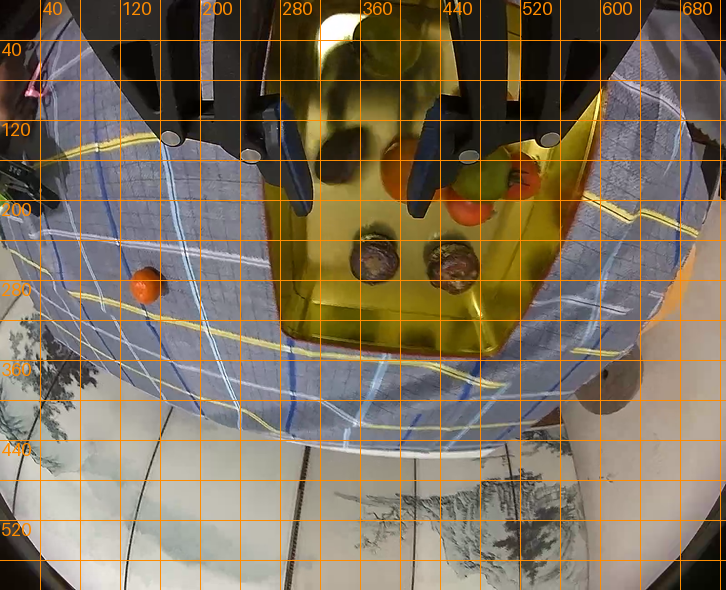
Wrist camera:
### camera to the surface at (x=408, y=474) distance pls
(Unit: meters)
0.911

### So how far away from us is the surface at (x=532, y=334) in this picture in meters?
0.243

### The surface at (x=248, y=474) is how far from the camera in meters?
0.652

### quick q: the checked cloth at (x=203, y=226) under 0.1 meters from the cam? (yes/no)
No.

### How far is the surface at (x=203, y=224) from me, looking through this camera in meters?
0.202

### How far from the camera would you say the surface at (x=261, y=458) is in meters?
0.707

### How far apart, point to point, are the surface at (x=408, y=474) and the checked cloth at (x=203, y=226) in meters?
1.119

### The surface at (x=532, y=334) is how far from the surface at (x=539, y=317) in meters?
0.019

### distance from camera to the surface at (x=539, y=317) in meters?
0.240

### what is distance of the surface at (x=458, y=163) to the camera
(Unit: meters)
0.080

